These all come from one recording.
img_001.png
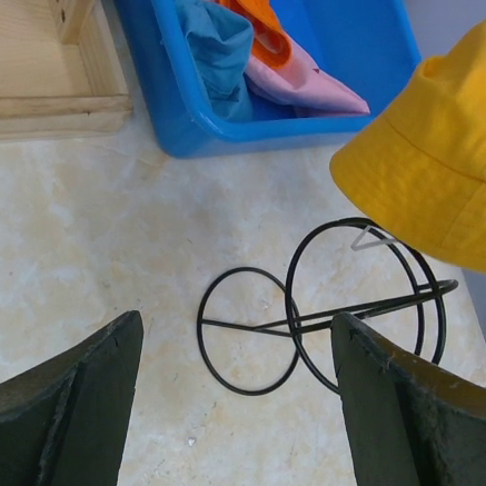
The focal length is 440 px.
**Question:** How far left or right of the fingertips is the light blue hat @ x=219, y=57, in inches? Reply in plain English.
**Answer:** 0.8 inches left to line up with the light blue hat @ x=219, y=57.

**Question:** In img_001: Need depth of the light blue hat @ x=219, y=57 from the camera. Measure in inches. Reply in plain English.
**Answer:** Somewhere near 16.7 inches.

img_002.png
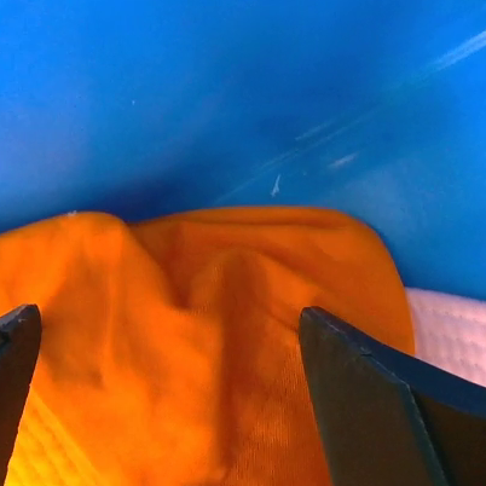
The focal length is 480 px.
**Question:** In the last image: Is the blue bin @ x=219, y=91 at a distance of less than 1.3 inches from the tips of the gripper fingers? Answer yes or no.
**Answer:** no

